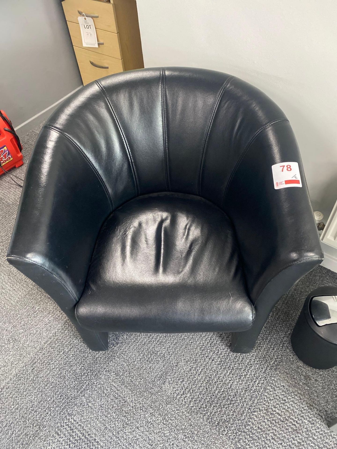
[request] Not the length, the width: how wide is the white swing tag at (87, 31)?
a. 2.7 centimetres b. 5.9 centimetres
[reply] b
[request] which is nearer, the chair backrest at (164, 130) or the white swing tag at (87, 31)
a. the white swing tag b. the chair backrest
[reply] b
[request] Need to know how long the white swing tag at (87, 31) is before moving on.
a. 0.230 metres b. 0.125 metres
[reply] b
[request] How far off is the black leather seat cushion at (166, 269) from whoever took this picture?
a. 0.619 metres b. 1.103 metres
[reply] b
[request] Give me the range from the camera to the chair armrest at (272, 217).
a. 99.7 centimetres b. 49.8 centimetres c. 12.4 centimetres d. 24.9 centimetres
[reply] a
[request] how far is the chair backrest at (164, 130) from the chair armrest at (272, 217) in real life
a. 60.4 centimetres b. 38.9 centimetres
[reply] b
